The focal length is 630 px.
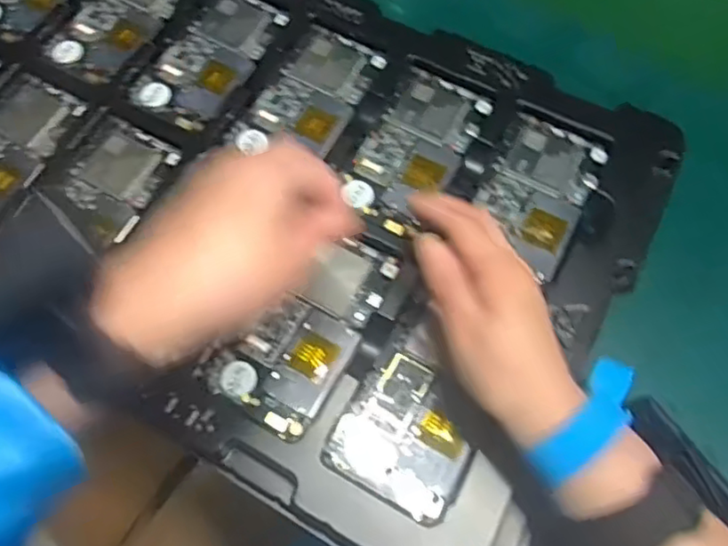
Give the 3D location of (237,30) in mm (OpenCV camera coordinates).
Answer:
(-96, -184, 463)

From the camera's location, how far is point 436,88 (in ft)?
1.473

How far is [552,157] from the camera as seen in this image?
1.406ft

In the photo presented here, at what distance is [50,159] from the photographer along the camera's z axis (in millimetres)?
421

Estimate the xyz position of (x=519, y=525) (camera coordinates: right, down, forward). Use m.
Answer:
(0.083, 0.135, 0.353)

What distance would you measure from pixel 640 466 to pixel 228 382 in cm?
21.6

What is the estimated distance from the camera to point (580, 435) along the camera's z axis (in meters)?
0.301

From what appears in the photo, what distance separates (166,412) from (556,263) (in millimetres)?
249

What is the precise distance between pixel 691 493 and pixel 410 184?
0.228m

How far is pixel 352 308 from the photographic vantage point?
0.387 meters

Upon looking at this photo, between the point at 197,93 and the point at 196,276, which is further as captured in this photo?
the point at 197,93

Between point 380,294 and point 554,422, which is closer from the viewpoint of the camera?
point 554,422

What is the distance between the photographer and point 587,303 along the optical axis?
15.08 inches

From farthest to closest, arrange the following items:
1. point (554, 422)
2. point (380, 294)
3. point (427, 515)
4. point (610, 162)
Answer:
point (610, 162), point (380, 294), point (427, 515), point (554, 422)

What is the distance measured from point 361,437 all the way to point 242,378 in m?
0.077

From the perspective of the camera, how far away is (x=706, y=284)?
1.634 ft

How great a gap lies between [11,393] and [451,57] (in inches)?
14.36

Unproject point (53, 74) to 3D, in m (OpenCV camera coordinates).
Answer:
(-0.230, -0.147, 0.446)

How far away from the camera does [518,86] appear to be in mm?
447

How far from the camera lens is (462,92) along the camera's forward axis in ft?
1.474

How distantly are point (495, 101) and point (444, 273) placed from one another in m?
0.184

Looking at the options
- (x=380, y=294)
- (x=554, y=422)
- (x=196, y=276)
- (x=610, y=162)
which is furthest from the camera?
(x=610, y=162)

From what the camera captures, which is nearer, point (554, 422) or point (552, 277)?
point (554, 422)
